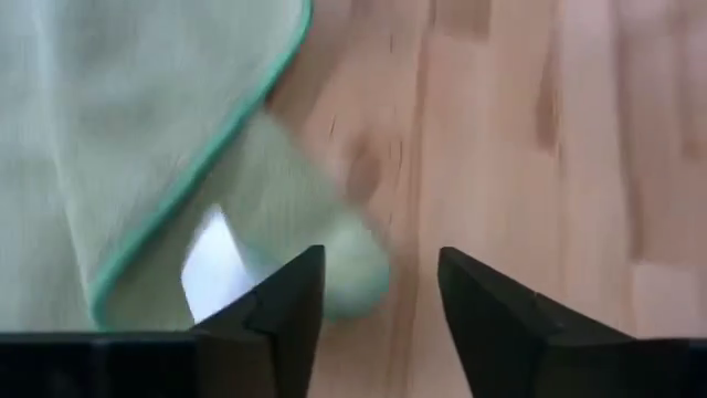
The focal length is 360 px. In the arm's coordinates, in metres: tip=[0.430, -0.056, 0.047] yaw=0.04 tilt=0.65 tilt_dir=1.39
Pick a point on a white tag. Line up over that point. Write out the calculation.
White tag: pixel (217, 281)
Where the gripper would land: (360, 277)
Offset right in the image ≈ -0.060 m
Offset up in the image ≈ -0.003 m
Image right, in the arm's axes = (cos(yaw), sin(yaw)) = (cos(0.04), sin(0.04)) = (0.999, 0.040)
Image up, in the arm's axes = (-sin(yaw), cos(yaw)) = (-0.040, 0.999)
Move = offset right × image right + offset up × image up = -0.060 × (0.999, 0.040) + (-0.003) × (-0.040, 0.999) = (-0.060, -0.005) m
Target = tip + move = (0.430, -0.056) + (-0.060, -0.005) = (0.370, -0.061) m
Length of the move = √((-0.060)² + (-0.005)²) = 0.060 m
Already lined up (within 0.02 m)? 0.060 ≥ 0.02, so no
